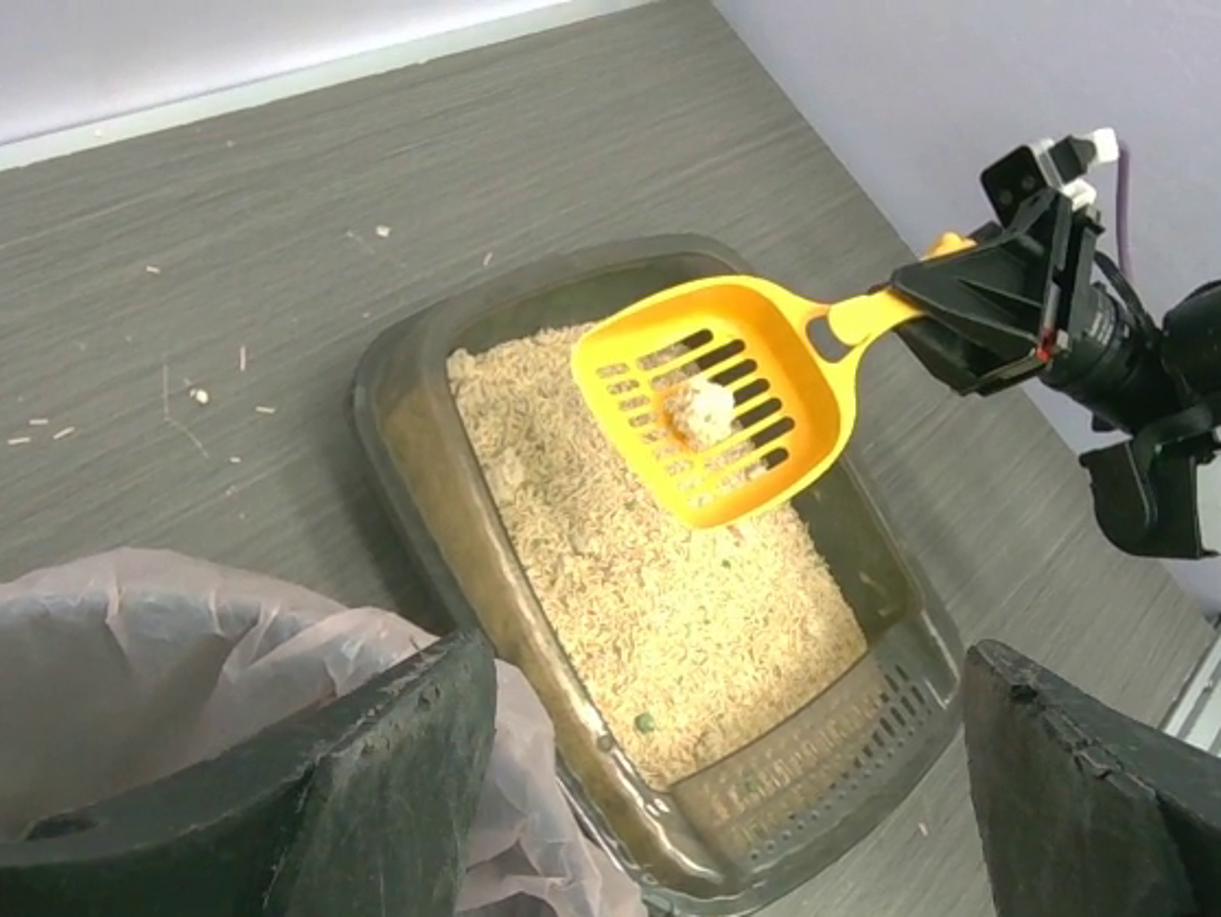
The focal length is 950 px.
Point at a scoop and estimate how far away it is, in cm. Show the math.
Pixel: (736, 333)
Edges: (715, 279), (815, 480)
Span in the image = √((815 - 715)² + (480 - 279)²) = 225 px
Real span ≈ 10.0 cm
Distance from the camera = focal length × real span / span in the image = 950 × 10.0 / 225 = 42.2 cm
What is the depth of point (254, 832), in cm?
7.6
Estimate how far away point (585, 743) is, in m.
0.43
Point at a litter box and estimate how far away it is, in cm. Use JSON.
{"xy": [716, 841], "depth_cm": 44.9}
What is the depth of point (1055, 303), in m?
0.48
